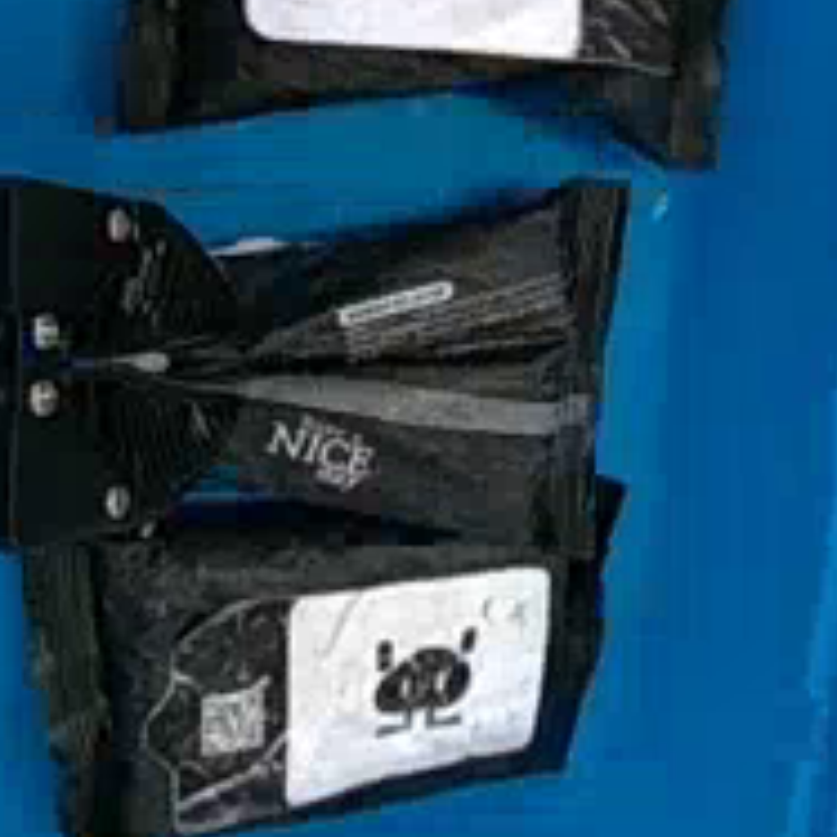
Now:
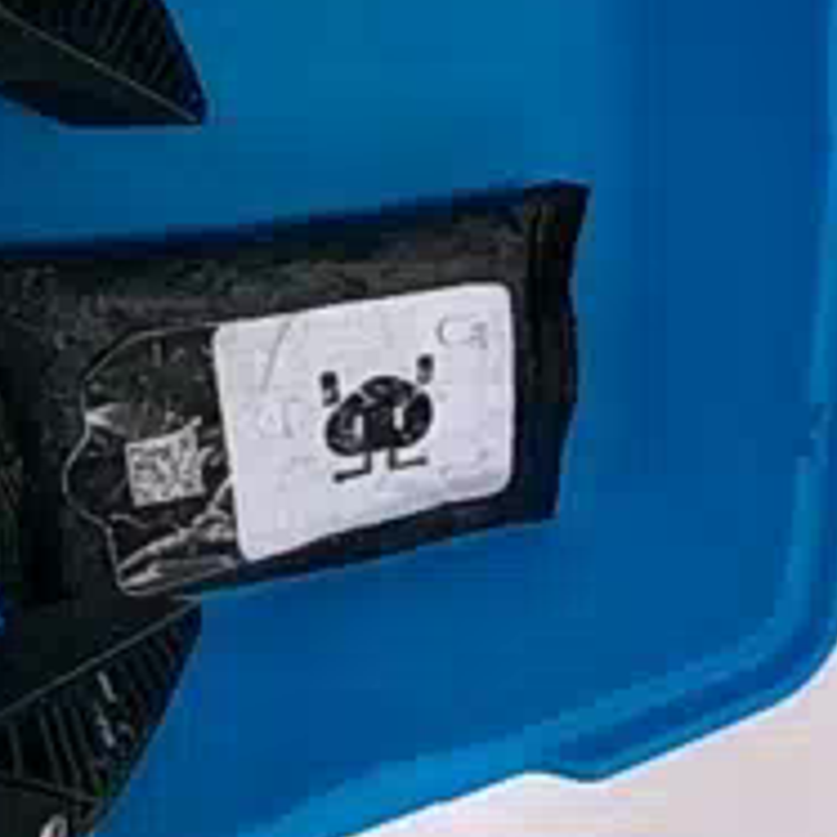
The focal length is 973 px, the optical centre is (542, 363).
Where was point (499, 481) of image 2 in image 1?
[520, 739]
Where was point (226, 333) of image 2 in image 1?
[303, 605]
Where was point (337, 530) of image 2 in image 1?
[372, 778]
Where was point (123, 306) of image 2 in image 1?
[219, 579]
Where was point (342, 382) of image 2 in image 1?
[396, 650]
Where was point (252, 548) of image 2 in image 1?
[295, 793]
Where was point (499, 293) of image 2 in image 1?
[540, 576]
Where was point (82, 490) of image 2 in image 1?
[158, 737]
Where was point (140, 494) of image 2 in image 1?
[208, 745]
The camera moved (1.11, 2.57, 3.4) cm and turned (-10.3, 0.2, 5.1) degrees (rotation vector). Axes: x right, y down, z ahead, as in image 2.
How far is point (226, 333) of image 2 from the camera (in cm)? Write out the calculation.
In image 1: (303, 605)
Lens distortion: small
Without the rotation = (303, 605) rotated by (10.3, -0.2, -5.1) degrees = (321, 445)
Disparity in y = 445 - 333 = 112 px
Pixels from centre = 445 - 363 = 82 px
Depth = (focal length × move down - pixels from centre × move ahead) / disparity = (973 × 2.57 - 82 × 3.4) / 112 = (2500.61 - 278.8) / 112 = 2221.81 / 112 = 19.8 cm
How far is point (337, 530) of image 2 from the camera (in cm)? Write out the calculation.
In image 1: (372, 778)
Lens distortion: small
Without the rotation = (372, 778) rotated by (10.3, -0.2, -5.1) degrees = (406, 597)
Disparity in x = 406 - 337 = 69 px
Pixels from centre = 406 - 542 = -136 px
Depth = (focal length × move right - pixels from centre × move ahead) / disparity = (973 × 1.11 - (-136) × 3.4) / 69 = (1080.03 - (-462.4)) / 69 = 1542.43 / 69 = 22.4 cm
